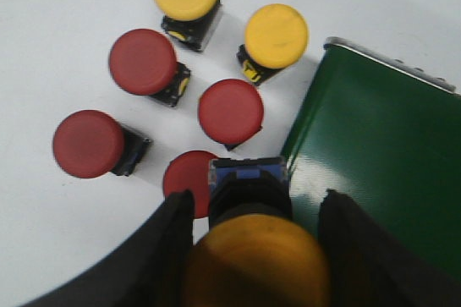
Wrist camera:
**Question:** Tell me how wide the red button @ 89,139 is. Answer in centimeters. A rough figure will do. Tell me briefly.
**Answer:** A gripper closing on the red button @ 89,139 needs an opening of about 4 cm.

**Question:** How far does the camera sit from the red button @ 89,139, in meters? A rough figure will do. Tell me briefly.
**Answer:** The distance from the camera to the red button @ 89,139 is 0.23 m.

